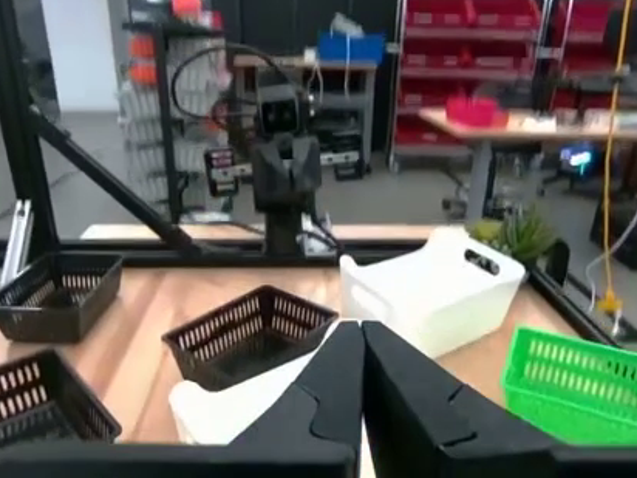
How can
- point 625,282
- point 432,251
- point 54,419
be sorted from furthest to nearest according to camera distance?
point 625,282, point 432,251, point 54,419

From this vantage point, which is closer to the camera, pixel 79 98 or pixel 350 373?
pixel 350 373

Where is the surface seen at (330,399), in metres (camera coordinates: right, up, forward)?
(0.002, -0.022, 0.067)

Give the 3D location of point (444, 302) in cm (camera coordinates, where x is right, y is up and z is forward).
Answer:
(12.7, -6.4, 50.6)

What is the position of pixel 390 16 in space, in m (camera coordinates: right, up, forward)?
(0.614, 1.903, 4.324)

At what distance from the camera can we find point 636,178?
3.314 meters

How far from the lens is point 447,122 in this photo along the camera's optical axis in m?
2.589

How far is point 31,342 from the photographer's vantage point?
557 millimetres

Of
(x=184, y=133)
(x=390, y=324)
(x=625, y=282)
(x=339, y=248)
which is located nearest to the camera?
(x=390, y=324)

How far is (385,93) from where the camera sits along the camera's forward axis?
4516 millimetres

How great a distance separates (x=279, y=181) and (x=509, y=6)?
14.787 feet

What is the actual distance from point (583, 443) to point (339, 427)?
1.436 ft

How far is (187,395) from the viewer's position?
0.363m

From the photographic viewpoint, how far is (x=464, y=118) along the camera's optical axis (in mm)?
2534

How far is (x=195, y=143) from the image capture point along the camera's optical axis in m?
2.994

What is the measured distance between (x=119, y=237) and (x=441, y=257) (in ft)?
1.765

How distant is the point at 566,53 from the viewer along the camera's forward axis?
4.253 m

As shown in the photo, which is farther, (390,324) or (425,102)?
(425,102)

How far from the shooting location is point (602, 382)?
48.3cm

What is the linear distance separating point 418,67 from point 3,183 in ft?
11.516

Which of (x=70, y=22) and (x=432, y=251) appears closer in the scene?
(x=432, y=251)

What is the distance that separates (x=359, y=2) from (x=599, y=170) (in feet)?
7.831

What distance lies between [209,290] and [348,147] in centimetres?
27.5
